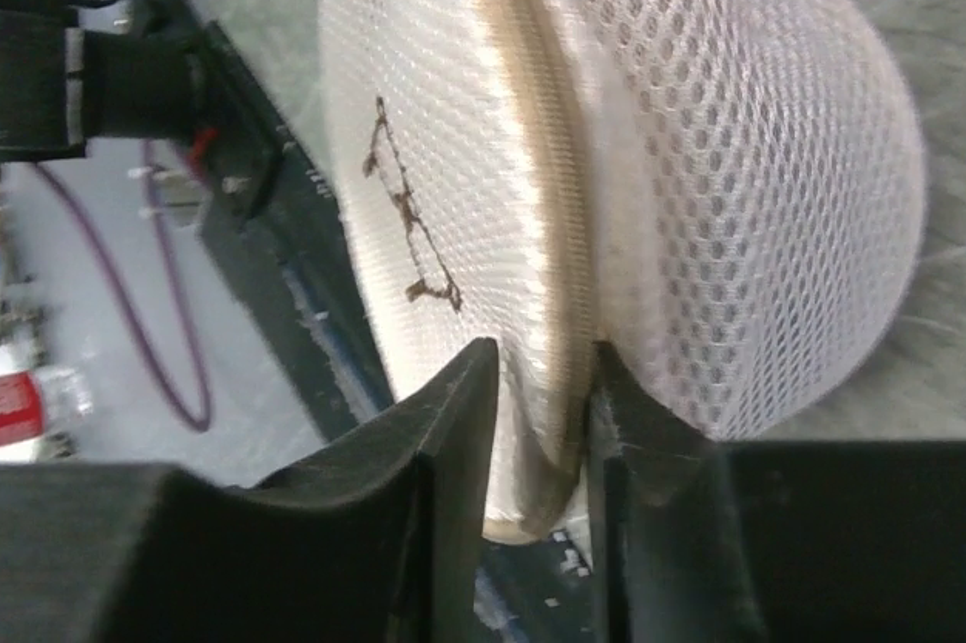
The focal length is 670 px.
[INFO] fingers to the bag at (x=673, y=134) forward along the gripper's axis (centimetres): 1.7
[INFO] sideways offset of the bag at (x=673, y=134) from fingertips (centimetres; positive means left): -2.6
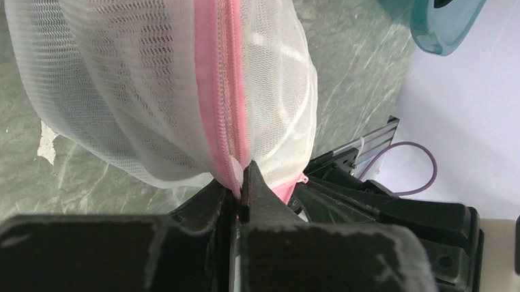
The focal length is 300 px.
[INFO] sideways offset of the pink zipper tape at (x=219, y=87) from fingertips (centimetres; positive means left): 0.6
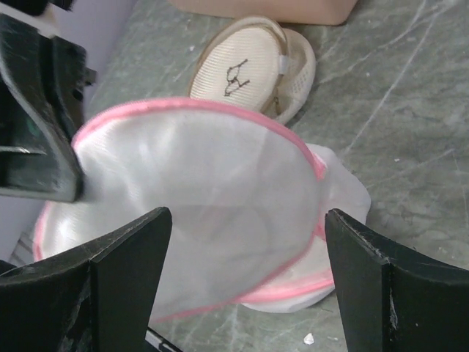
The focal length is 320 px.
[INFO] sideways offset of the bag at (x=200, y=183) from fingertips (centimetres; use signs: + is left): 2.1
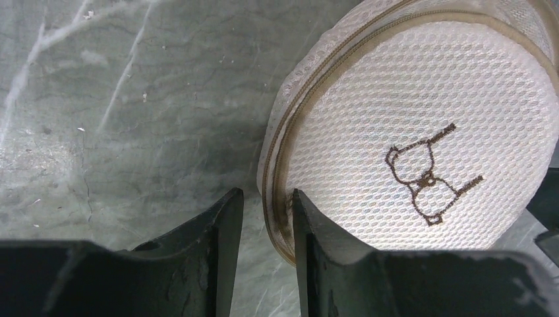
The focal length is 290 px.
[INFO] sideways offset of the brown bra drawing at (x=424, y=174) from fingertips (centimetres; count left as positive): -8.3
